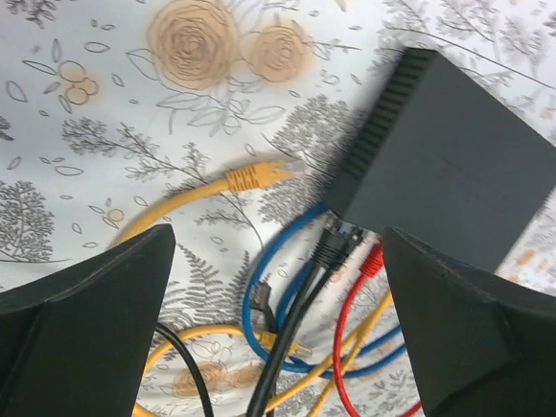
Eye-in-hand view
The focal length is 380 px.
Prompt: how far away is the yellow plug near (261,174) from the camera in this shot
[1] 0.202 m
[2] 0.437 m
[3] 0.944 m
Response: 1

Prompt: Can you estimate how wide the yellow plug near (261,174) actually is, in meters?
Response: 0.013 m

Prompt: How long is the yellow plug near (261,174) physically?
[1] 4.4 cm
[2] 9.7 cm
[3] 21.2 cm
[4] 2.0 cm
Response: 1

